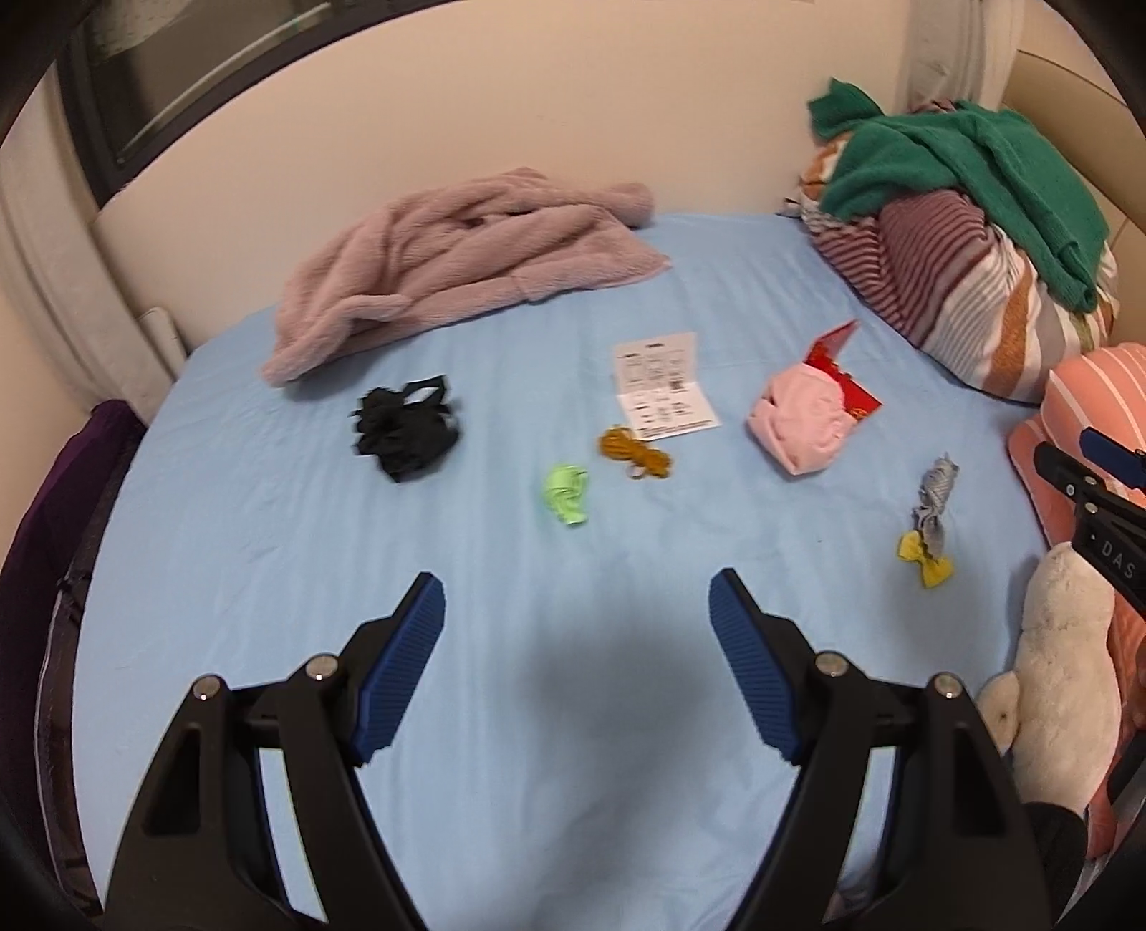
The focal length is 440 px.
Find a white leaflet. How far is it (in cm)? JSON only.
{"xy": [663, 387], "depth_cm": 45.6}
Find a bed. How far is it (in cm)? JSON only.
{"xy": [301, 573], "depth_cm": 37.4}
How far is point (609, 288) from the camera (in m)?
0.58
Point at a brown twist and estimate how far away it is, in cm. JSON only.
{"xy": [634, 452], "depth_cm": 39.7}
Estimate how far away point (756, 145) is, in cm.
60.2
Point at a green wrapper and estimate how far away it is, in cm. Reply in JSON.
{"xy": [566, 493], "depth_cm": 36.7}
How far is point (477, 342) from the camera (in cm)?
53.8
